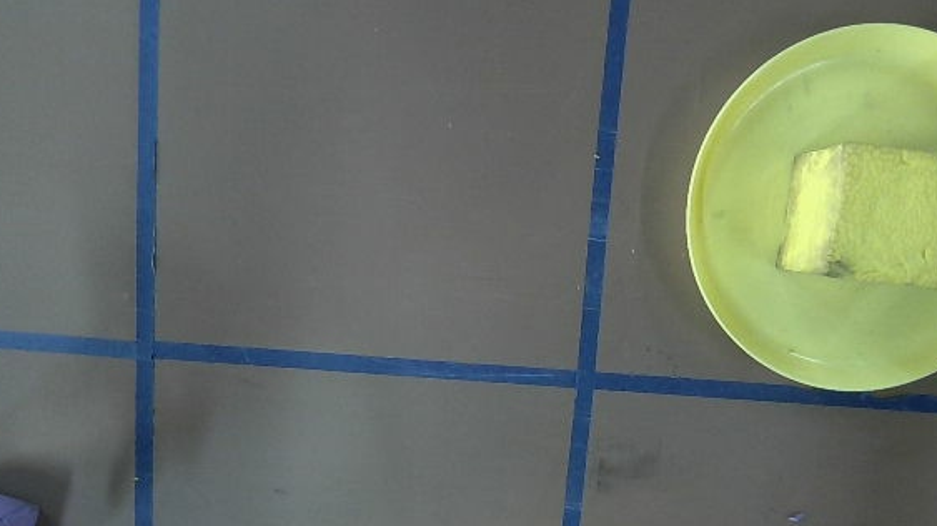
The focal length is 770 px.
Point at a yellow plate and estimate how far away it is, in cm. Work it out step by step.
Location: (871, 82)
Opposite edges: (850, 27), (850, 388)
Size in pixels = 388 − 27 = 361 px
Actual size ≈ 18.3 cm
Distance = focal length × actual size ÷ size in pixels = 770 × 18.3 ÷ 361 = 39.0 cm
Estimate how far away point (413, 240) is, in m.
0.414
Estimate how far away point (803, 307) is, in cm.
41.4
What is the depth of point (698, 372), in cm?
42.5
